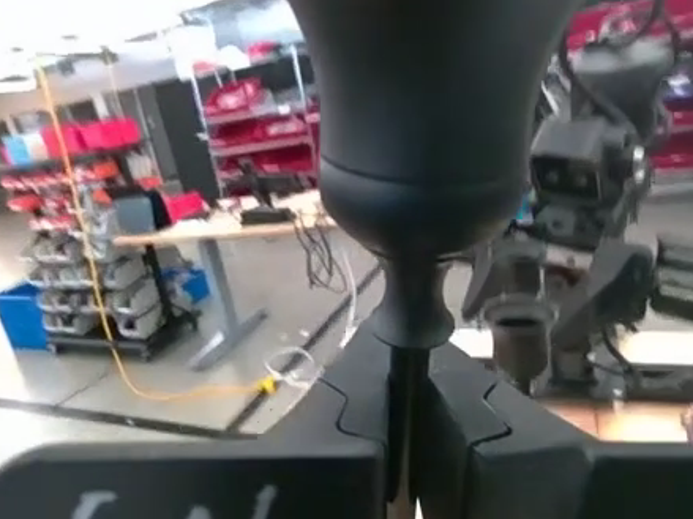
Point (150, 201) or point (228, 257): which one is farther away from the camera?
point (228, 257)

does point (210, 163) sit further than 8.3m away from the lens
nope

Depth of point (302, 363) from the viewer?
2.74m

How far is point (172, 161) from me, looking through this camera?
5.05m

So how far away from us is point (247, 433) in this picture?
2.22m

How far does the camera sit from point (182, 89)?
4.88m

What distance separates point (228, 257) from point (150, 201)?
2.26m

